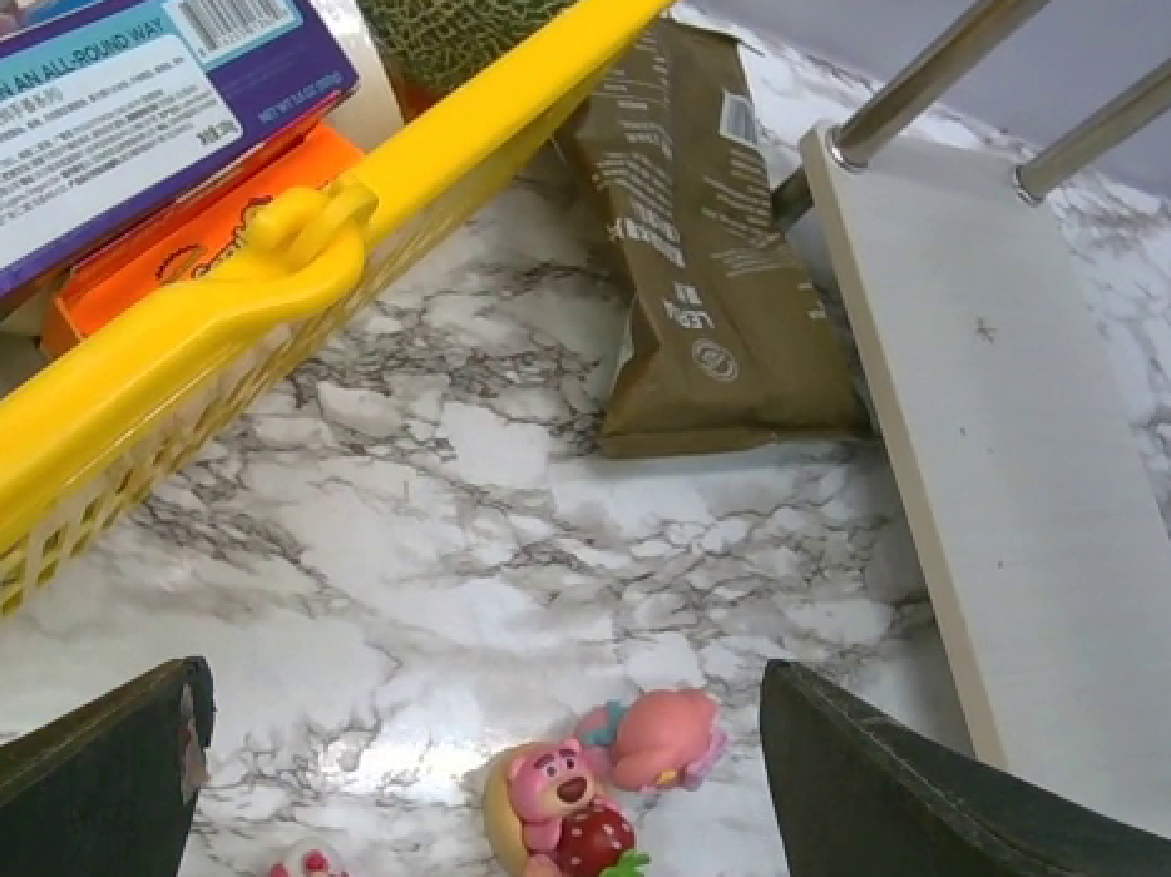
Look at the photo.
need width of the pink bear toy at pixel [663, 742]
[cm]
4.0cm.

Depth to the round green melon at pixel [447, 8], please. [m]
0.319m.

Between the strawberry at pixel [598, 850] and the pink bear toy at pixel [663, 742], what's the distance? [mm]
53mm.

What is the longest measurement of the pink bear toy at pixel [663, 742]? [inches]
2.6in.

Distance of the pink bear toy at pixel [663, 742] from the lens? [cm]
40.1cm.

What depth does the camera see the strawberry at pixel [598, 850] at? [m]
0.376m.

